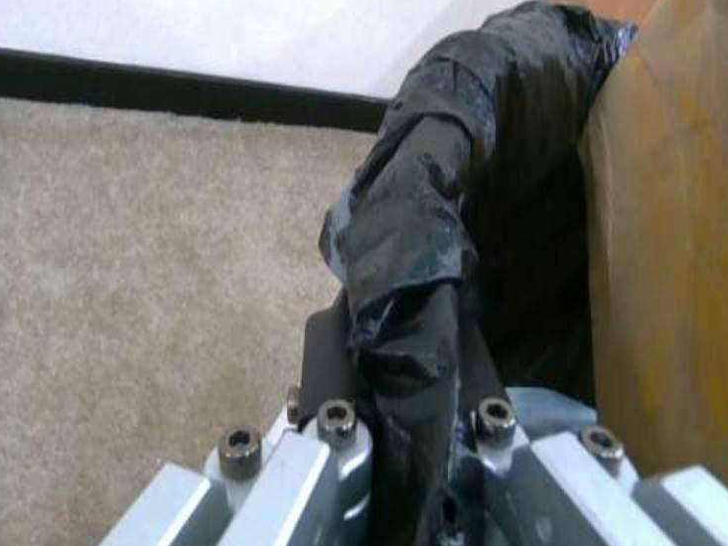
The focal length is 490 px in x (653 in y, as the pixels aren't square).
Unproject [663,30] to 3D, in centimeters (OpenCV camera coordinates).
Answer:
(7.8, -4.8, 13.2)

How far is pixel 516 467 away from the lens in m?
0.086

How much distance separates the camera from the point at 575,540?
7.1 centimetres

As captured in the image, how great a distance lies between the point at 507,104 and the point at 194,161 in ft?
1.918

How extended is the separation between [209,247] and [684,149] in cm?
53.3

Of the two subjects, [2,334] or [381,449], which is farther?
[2,334]

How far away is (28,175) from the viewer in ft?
1.775

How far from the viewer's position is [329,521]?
0.084 meters

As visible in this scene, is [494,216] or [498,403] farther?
[494,216]

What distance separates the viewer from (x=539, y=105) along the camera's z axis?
0.148 meters

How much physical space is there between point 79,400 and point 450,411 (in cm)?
44.3

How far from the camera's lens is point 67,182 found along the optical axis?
55.7 centimetres

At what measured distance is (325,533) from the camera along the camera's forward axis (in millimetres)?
82

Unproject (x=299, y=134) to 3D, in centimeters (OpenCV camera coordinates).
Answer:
(-10.3, -16.5, 77.3)

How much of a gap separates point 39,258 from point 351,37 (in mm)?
480

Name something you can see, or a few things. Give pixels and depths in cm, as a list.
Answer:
- brown paper bag [688,245]: 12.1 cm
- black bag [451,207]: 11.7 cm

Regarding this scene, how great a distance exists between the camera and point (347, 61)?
76.4 cm

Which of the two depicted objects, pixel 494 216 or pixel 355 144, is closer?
pixel 494 216
